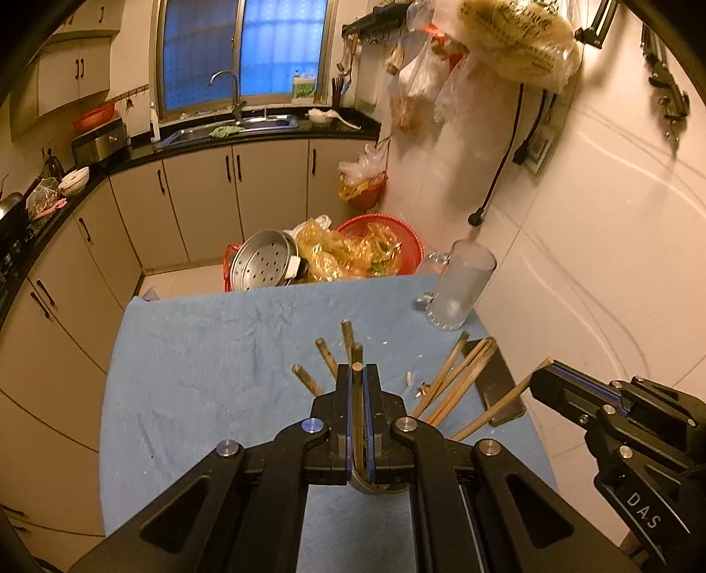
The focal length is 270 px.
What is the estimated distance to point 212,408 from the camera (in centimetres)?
32.4

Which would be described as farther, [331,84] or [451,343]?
[331,84]

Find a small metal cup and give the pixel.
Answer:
(382, 487)

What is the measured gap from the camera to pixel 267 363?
15.26 inches

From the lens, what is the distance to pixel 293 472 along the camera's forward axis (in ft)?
0.198

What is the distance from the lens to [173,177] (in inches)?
39.90

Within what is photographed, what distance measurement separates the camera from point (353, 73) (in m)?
1.136

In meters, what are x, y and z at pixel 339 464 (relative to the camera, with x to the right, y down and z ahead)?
(-0.004, 0.047, 0.068)

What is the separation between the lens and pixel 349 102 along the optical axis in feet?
4.430

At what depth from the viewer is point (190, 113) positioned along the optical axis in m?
1.222

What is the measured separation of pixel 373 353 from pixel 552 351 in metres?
0.371

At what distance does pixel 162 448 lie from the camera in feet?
0.873

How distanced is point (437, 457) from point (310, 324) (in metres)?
0.392

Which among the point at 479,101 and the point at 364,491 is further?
the point at 479,101

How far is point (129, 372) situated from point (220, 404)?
0.186 m

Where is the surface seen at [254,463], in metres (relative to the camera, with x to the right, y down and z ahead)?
(-0.028, 0.047, 0.065)

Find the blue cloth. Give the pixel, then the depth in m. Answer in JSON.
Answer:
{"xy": [199, 375], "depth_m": 0.353}

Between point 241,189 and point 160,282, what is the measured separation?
786 mm

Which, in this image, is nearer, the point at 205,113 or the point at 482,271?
the point at 482,271
